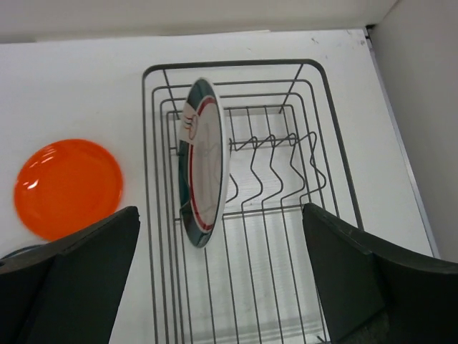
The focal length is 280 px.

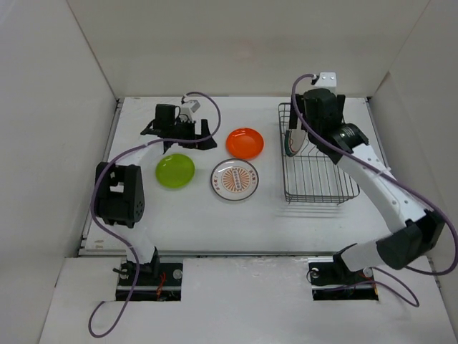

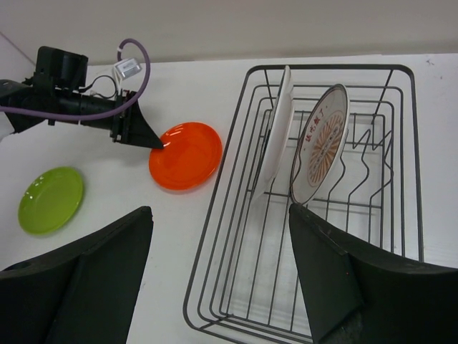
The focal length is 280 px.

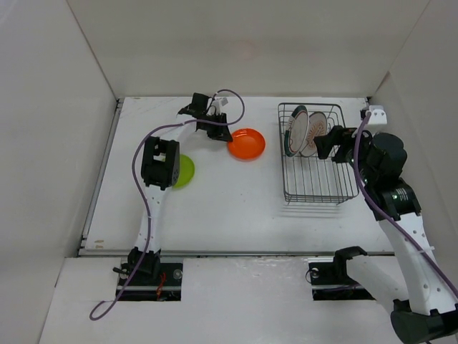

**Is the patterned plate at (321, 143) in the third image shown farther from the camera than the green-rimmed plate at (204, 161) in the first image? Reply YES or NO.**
YES.

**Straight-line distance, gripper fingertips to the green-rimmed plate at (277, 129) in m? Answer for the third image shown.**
0.199 m.

